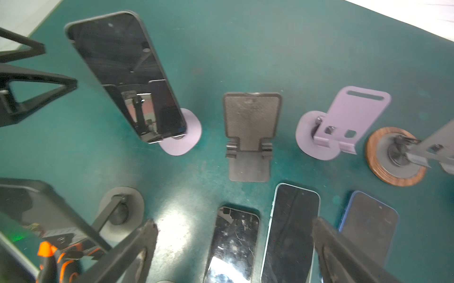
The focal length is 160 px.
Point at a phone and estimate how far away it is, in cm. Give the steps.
Pixel: (123, 73)
Edge pixels: (107, 93), (158, 58)
Size in pixels = √((158 − 107)² + (93 − 58)²) = 62 px
Actual size ≈ 7.7 cm
Depth = focal length × actual size / size in pixels = 160 × 7.7 / 62 = 19.9 cm
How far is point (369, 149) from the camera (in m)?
0.275
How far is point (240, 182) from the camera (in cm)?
27.9
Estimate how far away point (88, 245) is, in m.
0.202
